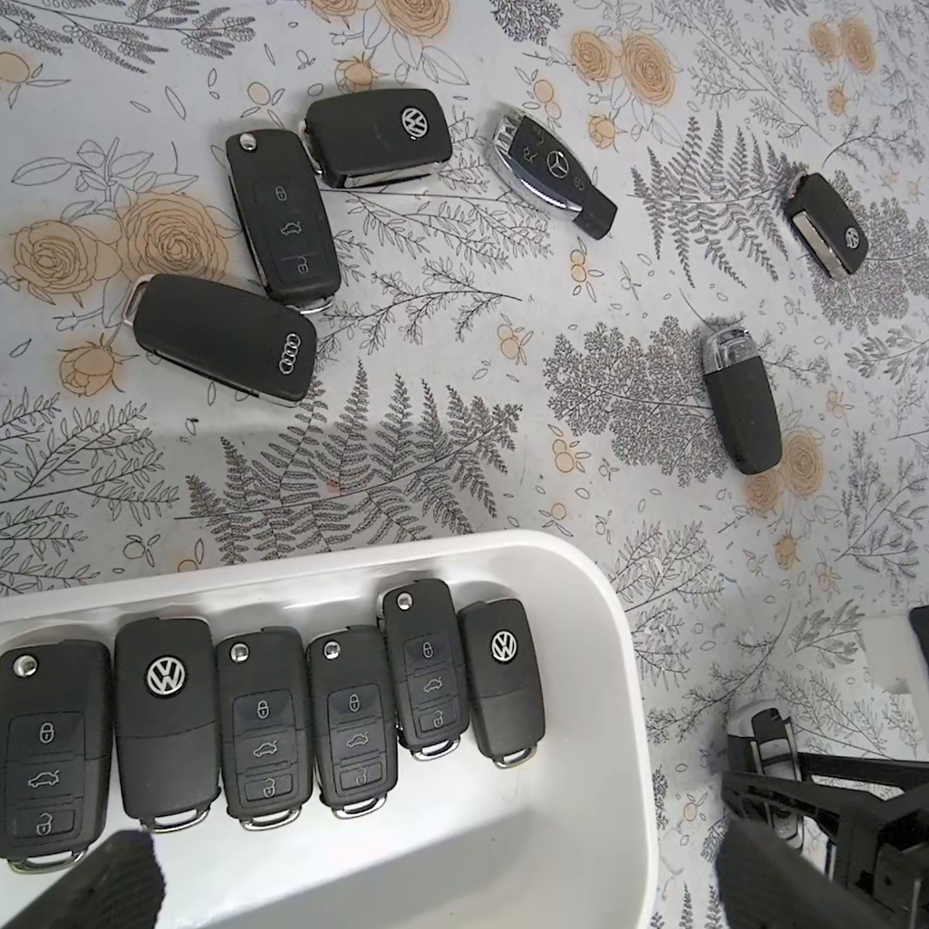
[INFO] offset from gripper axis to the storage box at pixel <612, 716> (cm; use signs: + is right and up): [7.4, -8.4]
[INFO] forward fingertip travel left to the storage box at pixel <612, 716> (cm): 11.4
